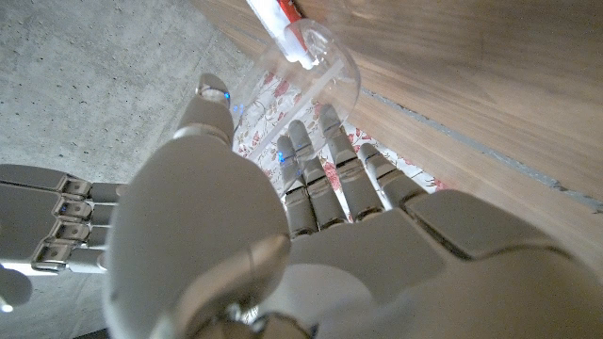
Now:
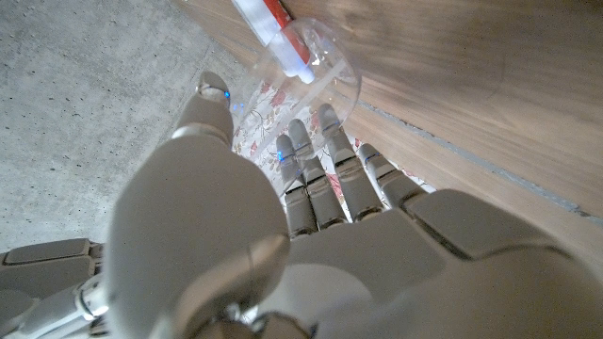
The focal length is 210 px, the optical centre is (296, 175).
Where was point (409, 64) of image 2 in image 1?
[402, 46]
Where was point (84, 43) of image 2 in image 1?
[90, 31]
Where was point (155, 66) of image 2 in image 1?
[160, 55]
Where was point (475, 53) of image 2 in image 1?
[458, 32]
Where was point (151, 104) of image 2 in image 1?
[155, 92]
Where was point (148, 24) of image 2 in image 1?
[152, 13]
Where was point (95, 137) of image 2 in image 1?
[101, 124]
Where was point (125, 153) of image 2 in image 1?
[130, 141]
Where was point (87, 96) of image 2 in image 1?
[93, 84]
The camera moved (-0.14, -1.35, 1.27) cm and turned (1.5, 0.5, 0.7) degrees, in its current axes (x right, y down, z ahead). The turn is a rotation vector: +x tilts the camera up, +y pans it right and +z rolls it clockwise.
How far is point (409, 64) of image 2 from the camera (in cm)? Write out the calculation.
Same point in image 1: (402, 46)
Lens distortion: small, but non-square pixels can throw off triangulation
Depth ≈ 13.6 cm
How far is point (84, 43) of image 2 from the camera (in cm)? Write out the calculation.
Same point in image 1: (90, 31)
Lens distortion: small, but non-square pixels can throw off triangulation
Depth ≈ 54.1 cm
